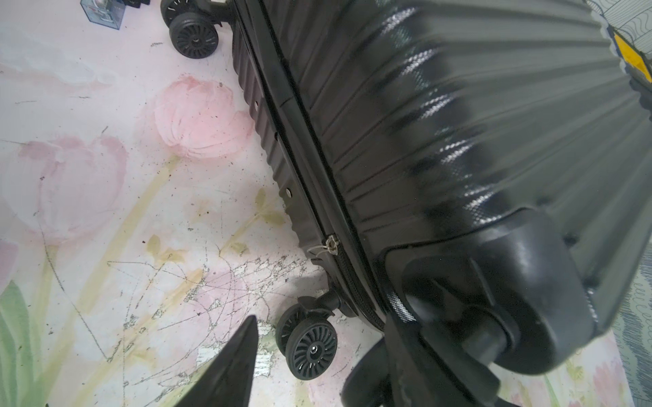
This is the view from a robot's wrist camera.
sideways offset the thin black zipper track near (350, 278) vs gripper
Round it.
Answer:
2 cm to the right
If the hand keeps moving straight where it points, how far until the fingertips are level with the thin black zipper track near (350, 278)? Round it.
Answer:
6 cm
